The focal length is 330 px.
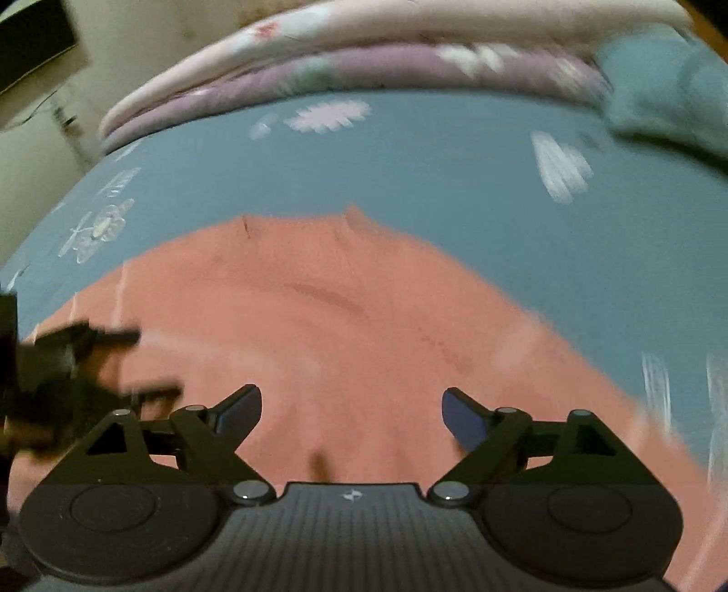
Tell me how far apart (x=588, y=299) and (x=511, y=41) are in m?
0.521

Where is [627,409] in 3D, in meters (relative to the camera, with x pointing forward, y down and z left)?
(0.156, 0.062, -0.175)

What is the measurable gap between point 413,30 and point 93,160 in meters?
1.832

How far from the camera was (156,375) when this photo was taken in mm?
260

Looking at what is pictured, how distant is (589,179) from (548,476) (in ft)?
1.253

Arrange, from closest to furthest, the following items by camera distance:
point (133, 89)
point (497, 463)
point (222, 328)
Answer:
point (497, 463)
point (222, 328)
point (133, 89)

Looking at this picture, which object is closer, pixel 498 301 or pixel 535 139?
pixel 498 301

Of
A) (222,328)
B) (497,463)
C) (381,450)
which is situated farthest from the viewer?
(222,328)

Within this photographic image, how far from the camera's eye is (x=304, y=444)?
0.649 feet

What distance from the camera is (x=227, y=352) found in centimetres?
25.7

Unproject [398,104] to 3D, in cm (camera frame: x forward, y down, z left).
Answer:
(49.7, -35.5, -7.8)

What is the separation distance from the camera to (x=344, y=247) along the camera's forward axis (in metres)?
0.289

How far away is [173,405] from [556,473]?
0.264m

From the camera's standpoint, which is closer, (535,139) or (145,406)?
(145,406)

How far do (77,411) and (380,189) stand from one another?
35.4 cm

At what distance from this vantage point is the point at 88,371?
0.842 feet

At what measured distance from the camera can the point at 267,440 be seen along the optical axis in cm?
20.5

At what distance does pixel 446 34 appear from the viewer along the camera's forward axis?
1.476ft

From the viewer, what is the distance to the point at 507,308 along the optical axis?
223 millimetres

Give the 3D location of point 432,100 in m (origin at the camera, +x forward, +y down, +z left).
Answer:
(0.488, -0.363, -0.136)

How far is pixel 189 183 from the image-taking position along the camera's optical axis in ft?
1.593

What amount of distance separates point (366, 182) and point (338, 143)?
0.422 ft

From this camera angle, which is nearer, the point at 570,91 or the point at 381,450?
the point at 381,450
